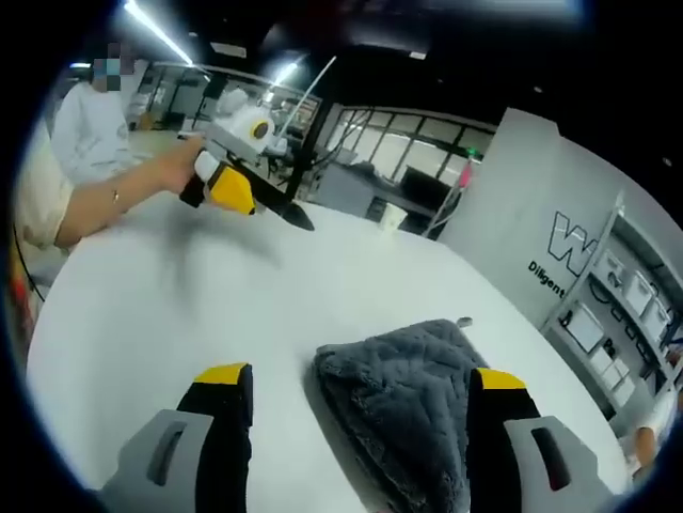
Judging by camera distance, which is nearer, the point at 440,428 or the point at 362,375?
the point at 440,428

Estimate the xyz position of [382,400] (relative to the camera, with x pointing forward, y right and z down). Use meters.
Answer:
(0.137, 0.020, 0.093)

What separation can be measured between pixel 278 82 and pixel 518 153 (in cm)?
527.2

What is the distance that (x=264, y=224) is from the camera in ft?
1.29

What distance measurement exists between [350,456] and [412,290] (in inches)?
13.53

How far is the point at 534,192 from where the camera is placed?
5.836 ft

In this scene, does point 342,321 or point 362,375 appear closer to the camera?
point 362,375

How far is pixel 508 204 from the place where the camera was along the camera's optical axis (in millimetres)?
2018

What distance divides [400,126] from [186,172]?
16.394 ft

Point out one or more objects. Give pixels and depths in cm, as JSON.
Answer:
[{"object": "towel", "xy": [411, 412], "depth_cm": 13.0}]

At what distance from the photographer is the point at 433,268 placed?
24.66 inches

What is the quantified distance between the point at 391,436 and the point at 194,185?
31.0 cm

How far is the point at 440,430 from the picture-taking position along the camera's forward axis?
0.12 m

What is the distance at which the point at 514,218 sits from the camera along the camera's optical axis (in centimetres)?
198.1

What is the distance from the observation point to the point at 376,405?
0.441 feet

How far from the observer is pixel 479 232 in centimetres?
228.5

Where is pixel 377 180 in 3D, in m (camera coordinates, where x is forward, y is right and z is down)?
(2.446, 0.271, -0.987)

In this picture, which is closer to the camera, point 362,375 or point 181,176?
point 362,375
